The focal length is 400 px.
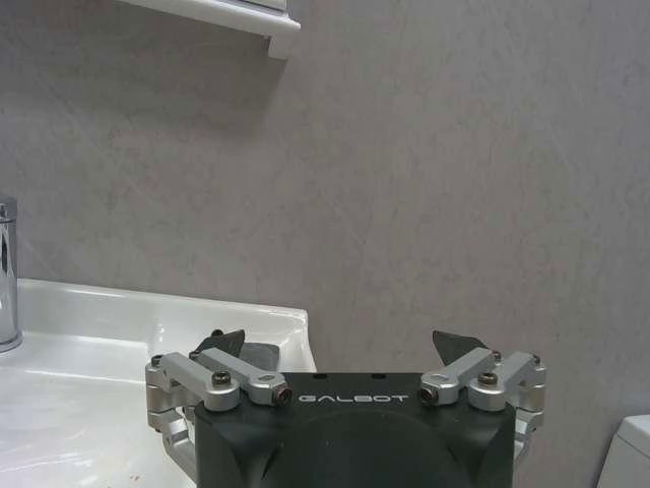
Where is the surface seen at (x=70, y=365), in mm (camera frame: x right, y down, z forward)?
(-308, 147, 476)

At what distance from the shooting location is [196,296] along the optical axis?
1.917ft

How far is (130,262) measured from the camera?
55.7 centimetres

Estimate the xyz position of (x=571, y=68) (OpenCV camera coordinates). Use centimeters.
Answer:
(40.1, -28.5, 61.5)

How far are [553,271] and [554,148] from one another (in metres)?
0.213

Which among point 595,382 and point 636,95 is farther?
point 595,382

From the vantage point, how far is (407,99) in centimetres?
58.0

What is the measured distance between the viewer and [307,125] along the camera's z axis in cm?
56.2

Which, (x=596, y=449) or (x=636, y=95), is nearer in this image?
(x=636, y=95)

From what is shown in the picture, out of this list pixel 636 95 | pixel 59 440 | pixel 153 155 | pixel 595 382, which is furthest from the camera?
pixel 595 382

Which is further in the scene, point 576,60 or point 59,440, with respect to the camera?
point 576,60

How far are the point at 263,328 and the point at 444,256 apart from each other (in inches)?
12.34

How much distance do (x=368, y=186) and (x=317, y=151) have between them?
0.307 feet

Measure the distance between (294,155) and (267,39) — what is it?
158 millimetres

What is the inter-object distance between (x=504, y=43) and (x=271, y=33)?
0.371 metres

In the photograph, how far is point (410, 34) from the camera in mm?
561

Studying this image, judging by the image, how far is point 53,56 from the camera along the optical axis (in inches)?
19.13

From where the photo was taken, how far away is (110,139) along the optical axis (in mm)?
518

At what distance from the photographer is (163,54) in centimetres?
50.8

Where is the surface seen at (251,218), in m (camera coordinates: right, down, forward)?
(-0.101, -0.042, 0.575)

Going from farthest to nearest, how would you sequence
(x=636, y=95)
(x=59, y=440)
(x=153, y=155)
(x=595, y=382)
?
(x=595, y=382), (x=636, y=95), (x=153, y=155), (x=59, y=440)

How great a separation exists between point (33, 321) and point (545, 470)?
0.940 metres

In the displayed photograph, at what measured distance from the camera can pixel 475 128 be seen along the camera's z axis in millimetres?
608
